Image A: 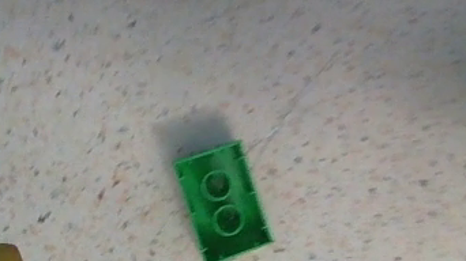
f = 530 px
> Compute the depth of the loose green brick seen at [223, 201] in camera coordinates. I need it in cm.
Around 24.0 centimetres
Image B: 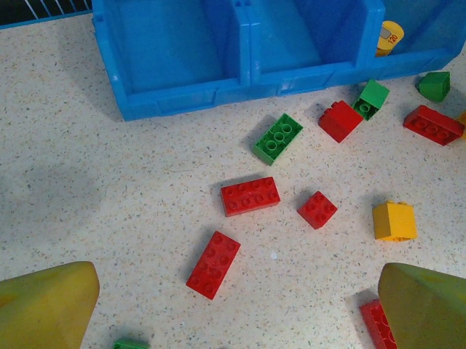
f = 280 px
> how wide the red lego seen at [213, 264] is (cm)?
Around 3.1 centimetres
